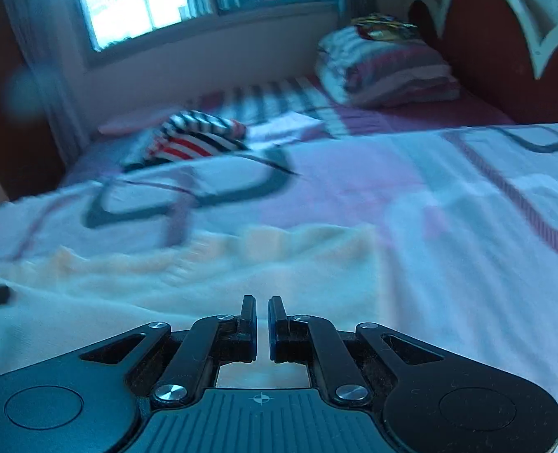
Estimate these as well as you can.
Input: From where the camera stands, is the spot at (x=381, y=80) or the spot at (x=44, y=165) closer?
Output: The spot at (x=381, y=80).
Input: Depth comparison between the spot at (x=501, y=344) and the spot at (x=290, y=68): which is farther?
Output: The spot at (x=290, y=68).
Input: The spot at (x=337, y=256) and the spot at (x=36, y=22): which one is nearer to the camera?
Output: The spot at (x=337, y=256).
Input: what is distance of the spot at (x=399, y=7) to the camera
[mm] A rough figure will do.
Output: Roughly 1371 mm.
Input: Measure how far the spot at (x=337, y=256) and the spot at (x=501, y=344) are from each other. [mm] A rough figure will do.
Output: Roughly 129 mm.
